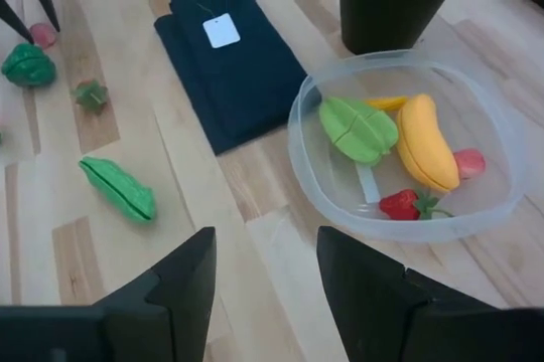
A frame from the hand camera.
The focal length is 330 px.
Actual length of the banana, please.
It's 8.3 cm long.

